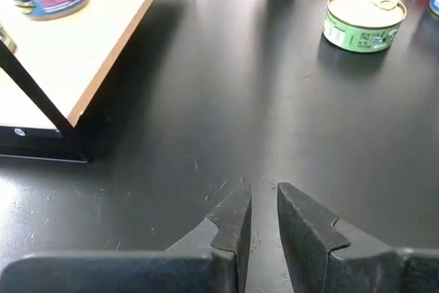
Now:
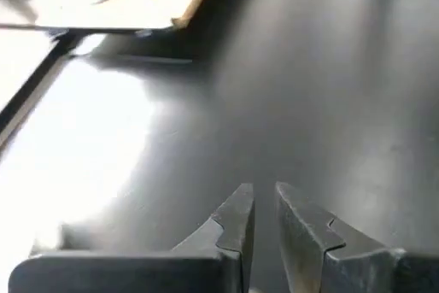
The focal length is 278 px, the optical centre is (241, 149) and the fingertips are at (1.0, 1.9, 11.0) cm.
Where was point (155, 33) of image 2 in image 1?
[30, 135]
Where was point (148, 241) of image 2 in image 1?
out of view
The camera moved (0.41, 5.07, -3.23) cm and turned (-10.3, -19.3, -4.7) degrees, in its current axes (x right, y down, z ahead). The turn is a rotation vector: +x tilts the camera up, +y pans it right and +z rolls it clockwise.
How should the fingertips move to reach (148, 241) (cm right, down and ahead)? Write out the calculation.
Match in image 1: out of view, so can't triangulate
Depth ≈ 20.7 cm
Right of the camera = (x - centre x) × depth / focal length = (148 - 241) × 20.7 / 278 = -6.9 cm
Down from the camera = (y - centre y) × depth / focal length = (241 - 149) × 20.7 / 278 = 6.9 cm
Offset = (right, down, depth) - fingertips = (-6.9, 6.9, 20.7) - (1.0, 1.9, 11.0) = (-7.9, 5.0, 9.7) cm
Between the fingers? no
